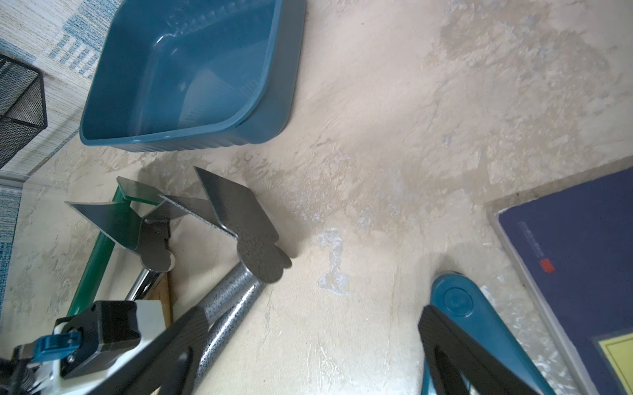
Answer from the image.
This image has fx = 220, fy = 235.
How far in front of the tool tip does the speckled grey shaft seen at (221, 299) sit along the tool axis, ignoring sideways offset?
The speckled grey shaft seen at (221, 299) is 3.4 inches ahead.
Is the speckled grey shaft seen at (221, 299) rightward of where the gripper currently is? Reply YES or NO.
NO.
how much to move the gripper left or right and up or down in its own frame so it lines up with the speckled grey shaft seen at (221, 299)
To center the speckled grey shaft seen at (221, 299) on the tool axis, the gripper moves 3.5 inches left and 3.6 inches down.
